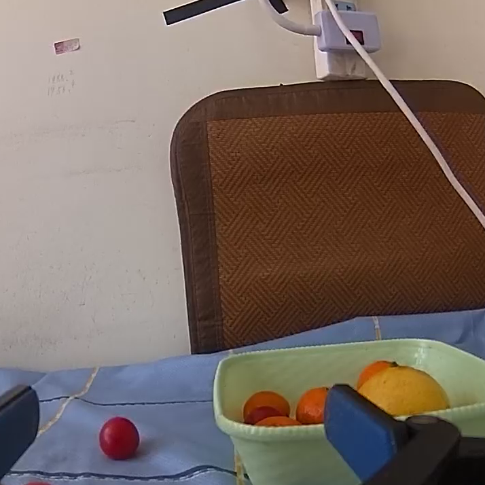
The tomato at <118, 437> is approximately 0.029 metres in width.
By my estimate, the tomato at <118, 437> is 0.324 metres from the camera.
